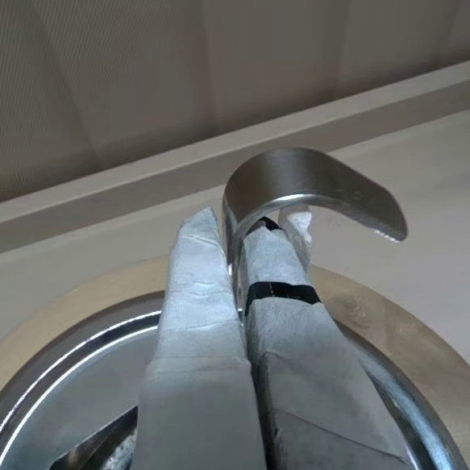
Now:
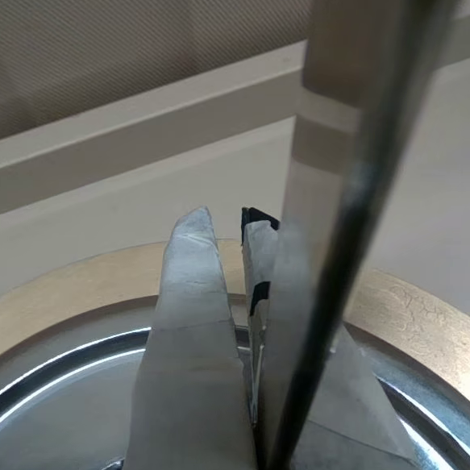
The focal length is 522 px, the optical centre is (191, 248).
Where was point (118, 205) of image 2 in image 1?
[158, 226]
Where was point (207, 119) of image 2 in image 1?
[223, 167]
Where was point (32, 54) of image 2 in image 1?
[104, 121]
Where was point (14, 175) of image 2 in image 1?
[87, 203]
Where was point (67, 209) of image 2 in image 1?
[121, 228]
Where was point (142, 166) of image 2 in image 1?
[175, 199]
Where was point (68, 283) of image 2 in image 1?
[122, 279]
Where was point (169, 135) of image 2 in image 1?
[196, 178]
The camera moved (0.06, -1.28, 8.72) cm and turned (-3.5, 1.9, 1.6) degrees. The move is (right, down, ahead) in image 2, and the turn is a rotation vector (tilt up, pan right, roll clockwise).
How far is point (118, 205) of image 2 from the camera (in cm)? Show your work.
Match in image 1: (158, 226)
Lens distortion: small
Corrected for the turn = (158, 226) rotated by (3.5, -1.9, -1.6) degrees = (139, 195)
Shift in x = 139 - 118 = 21 px
Pixels from centre = 139 - 191 = -52 px
Depth = (focal length × move right - pixels from centre × move ahead) / shift = (522 × 0.06 - (-52) × 8.72) / 21 = (31.32 - (-453.44)) / 21 = 484.76 / 21 = 23.1 cm
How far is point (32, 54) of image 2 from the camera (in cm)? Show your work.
Match in image 1: (104, 121)
Lens distortion: small
Corrected for the turn = (104, 121) rotated by (3.5, -1.9, -1.6) degrees = (80, 89)
Shift in x = 80 - 32 = 48 px
Pixels from centre = 80 - 191 = -111 px
Depth = (focal length × move right - pixels from centre × move ahead) / shift = (522 × 0.06 - (-111) × 8.72) / 48 = (31.32 - (-967.92)) / 48 = 999.24 / 48 = 20.8 cm
